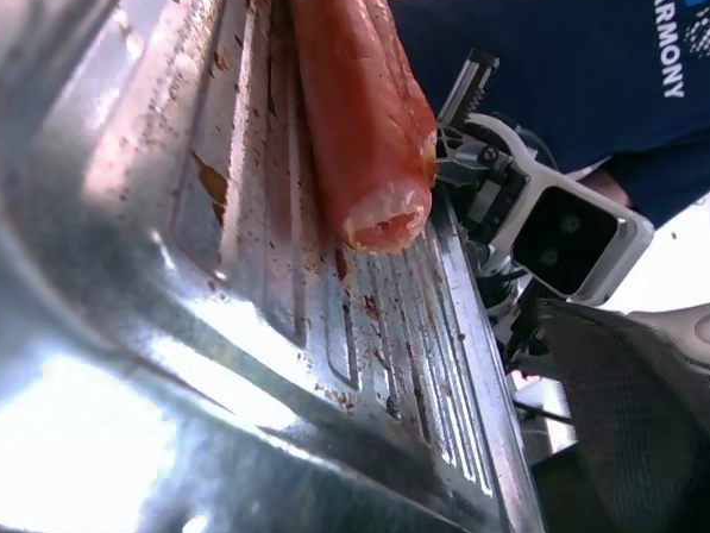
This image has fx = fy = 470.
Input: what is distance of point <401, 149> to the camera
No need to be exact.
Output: 10 centimetres.
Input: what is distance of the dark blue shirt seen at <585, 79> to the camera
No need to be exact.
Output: 58 centimetres.
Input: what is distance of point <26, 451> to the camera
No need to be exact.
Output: 5 centimetres.
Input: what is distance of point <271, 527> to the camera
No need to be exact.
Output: 7 centimetres.
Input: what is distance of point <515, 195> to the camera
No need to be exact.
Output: 22 centimetres.
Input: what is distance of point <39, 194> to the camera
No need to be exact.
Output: 6 centimetres.
